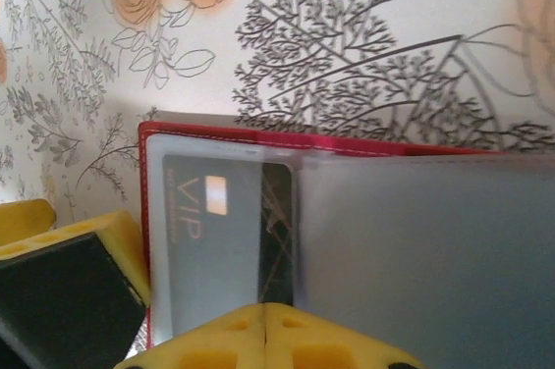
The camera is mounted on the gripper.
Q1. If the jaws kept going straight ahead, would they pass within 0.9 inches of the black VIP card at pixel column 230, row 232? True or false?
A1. True

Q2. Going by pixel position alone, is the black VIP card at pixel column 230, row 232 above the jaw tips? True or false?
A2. True

